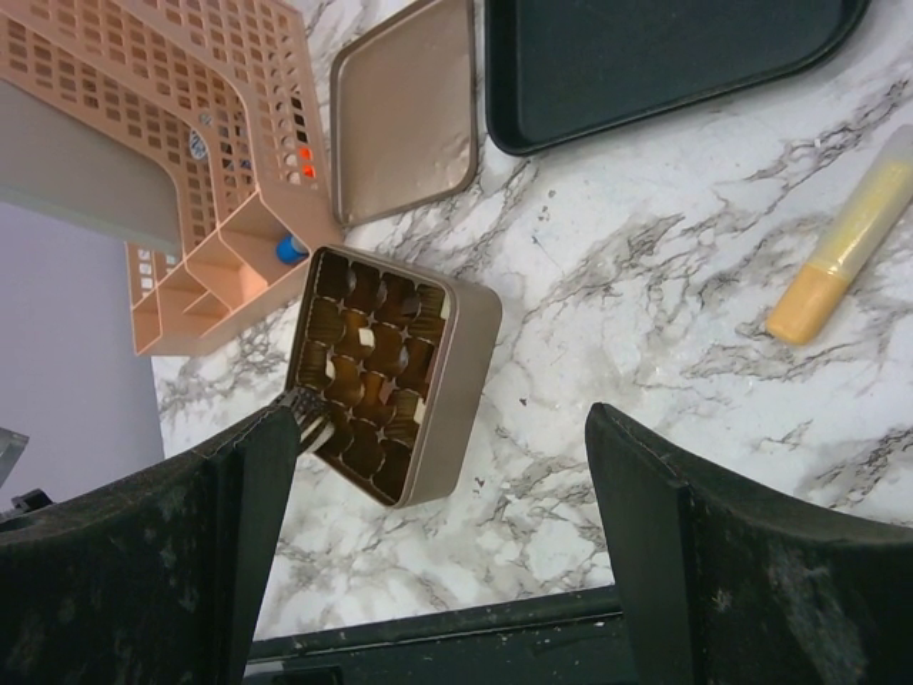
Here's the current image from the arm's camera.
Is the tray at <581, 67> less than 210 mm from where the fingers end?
no

